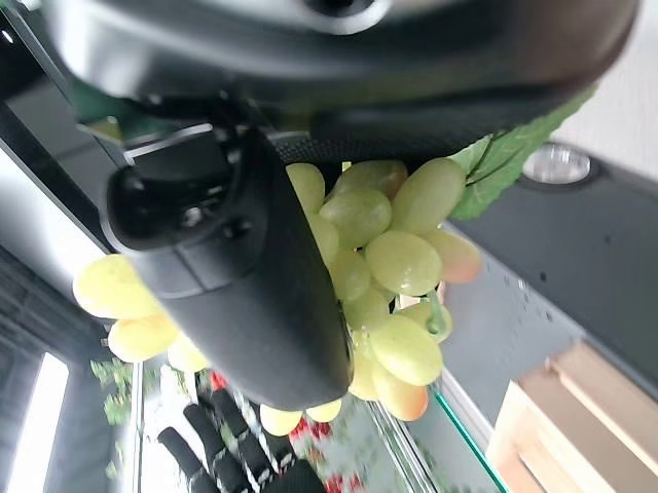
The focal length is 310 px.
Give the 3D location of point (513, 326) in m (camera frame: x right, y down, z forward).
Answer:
(0.352, 0.133, 0.577)

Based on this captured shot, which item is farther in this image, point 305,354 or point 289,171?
point 289,171

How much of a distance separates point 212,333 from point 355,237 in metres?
0.05

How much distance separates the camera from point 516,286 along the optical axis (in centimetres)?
52.2

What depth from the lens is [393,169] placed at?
0.340ft

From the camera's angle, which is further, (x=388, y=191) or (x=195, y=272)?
(x=388, y=191)

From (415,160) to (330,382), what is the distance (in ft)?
0.25

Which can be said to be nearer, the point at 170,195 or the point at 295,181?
the point at 170,195

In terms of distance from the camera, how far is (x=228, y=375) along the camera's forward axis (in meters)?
0.08

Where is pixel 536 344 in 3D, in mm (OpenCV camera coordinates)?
(368, 157, 538)

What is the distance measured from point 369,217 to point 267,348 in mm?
52

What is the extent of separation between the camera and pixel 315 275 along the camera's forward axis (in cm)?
7.3

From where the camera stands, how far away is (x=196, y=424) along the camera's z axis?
277 millimetres

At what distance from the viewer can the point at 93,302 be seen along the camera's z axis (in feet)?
0.30

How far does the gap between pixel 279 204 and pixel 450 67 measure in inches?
1.47

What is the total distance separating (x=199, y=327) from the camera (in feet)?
0.22

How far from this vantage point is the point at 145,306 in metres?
0.09
